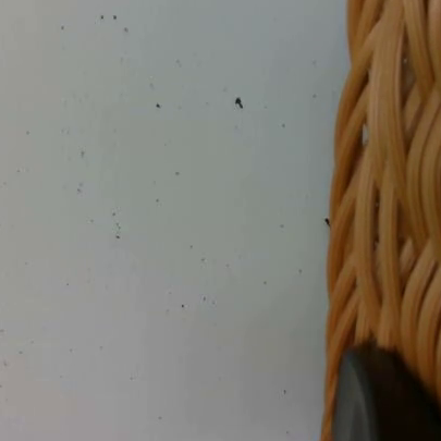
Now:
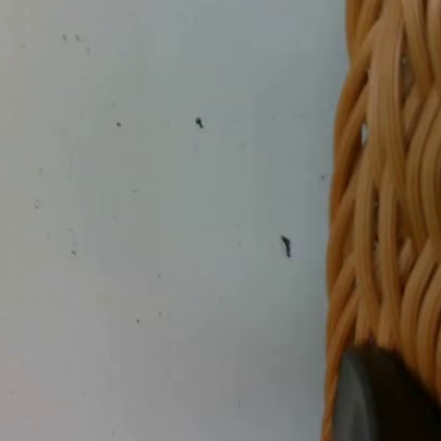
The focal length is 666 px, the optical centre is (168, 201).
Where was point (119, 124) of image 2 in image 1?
[158, 105]
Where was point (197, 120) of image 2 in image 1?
[236, 100]
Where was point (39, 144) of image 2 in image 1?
[76, 127]
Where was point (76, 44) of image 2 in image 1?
[112, 25]
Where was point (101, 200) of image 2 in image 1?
[139, 184]
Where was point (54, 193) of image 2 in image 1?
[92, 177]
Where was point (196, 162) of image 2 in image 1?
[234, 144]
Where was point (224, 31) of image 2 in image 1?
[262, 9]
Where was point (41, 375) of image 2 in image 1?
[81, 359]
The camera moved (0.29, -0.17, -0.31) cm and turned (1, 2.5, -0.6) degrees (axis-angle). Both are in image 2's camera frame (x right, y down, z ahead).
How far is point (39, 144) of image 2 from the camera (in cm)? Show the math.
In image 1: (76, 127)
Lens distortion: small
With the camera's turn undone = (76, 127) rotated by (-1, -2.5, 0.6) degrees = (47, 137)
Shift in x = 47 - 39 = 8 px, too small to triangulate
Estimated depth: about 21.4 cm
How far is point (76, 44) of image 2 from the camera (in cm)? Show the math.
In image 1: (112, 25)
Lens distortion: small
With the camera's turn undone = (112, 25) rotated by (-1, -2.5, 0.6) degrees = (85, 36)
Shift in x = 85 - 76 = 9 px, too small to triangulate
Estimated depth: about 21.6 cm
